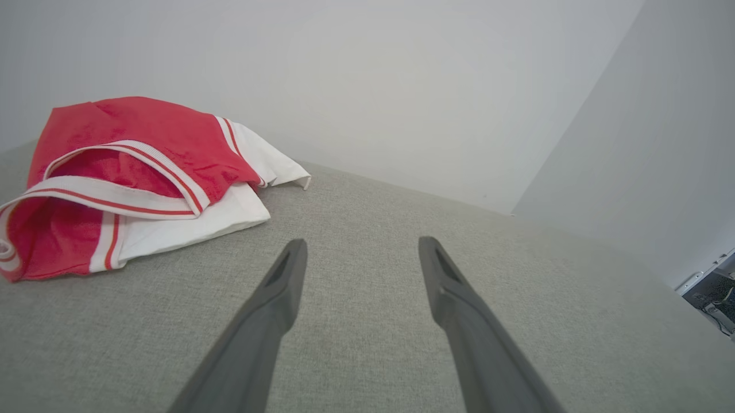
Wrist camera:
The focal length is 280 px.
From the lens, pixel (429, 327) is about twenty-four centimetres away.
Looking at pixel (273, 36) and pixel (378, 357), what sits nearer the lens is pixel (378, 357).
Taking pixel (289, 275) as the reference, pixel (183, 325) is farther away by ten centimetres.
The straight-line distance between pixel (552, 325) and pixel (228, 36) is sixty-five centimetres.
Along the camera's viewing axis, pixel (552, 325) is twenty-eight centimetres out.
A straight line from pixel (429, 327) to pixel (183, 325) would be nineteen centimetres long.
In this image, the depth of pixel (228, 36) is roughly fifty centimetres.
